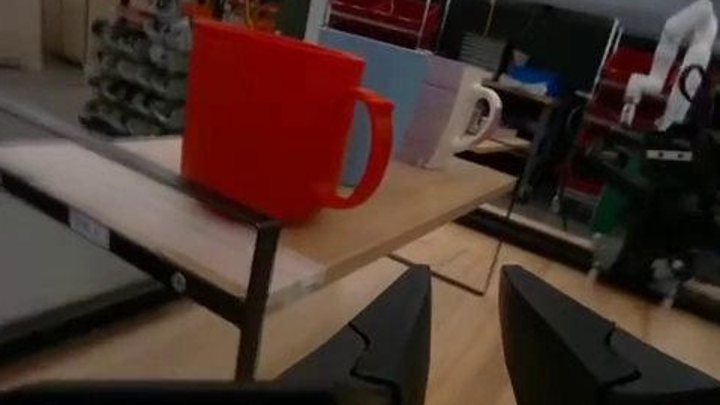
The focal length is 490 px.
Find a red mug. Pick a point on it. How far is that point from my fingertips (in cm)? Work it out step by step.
Where the fingertips would meet: at (474, 294), depth: about 11.0 cm
Red mug: at (273, 93), depth: about 21.9 cm
Ahead = object depth - fingertip depth = 21.9 - 11.0 = 10.9 cm
Right of the fingertips: about -8.1 cm
Down from the fingertips: about -7.1 cm
Distance = sqrt(ahead^2 + right^2 + down^2) = sqrt(10.9^2 + (-8.1)^2 + (-7.1)^2) = 15.3 cm
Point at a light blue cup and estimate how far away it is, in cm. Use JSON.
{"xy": [393, 75], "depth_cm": 34.5}
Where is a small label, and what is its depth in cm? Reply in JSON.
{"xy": [84, 225], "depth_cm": 21.4}
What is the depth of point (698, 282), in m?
0.719
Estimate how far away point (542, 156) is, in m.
4.594
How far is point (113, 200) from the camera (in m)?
0.229
